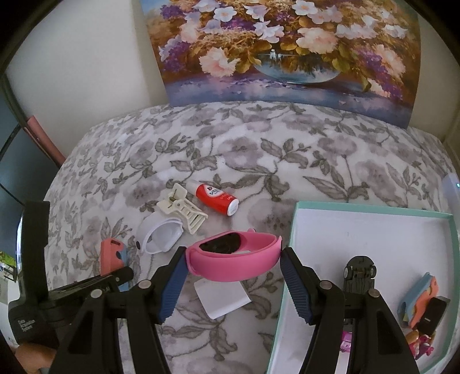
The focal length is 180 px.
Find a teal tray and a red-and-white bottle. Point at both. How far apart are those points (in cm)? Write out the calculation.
Teal tray: pixel (373, 209), depth ~ 15.5 cm
Red-and-white bottle: pixel (217, 198), depth ~ 20.5 cm
Gap in the image plane ~ 17.8 cm
Depth gap = 20.5 - 15.5 = 5.0 cm
Straight-line distance = sqrt(gap in the image plane**2 + depth gap**2) = sqrt(17.8**2 + 5.0**2) = 18.5 cm
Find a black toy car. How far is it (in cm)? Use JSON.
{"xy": [359, 273], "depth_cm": 12.8}
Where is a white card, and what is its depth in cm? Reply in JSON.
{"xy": [221, 296], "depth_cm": 14.6}
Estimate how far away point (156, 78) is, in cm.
39.1
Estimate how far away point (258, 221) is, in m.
0.204
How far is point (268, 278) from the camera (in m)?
0.171
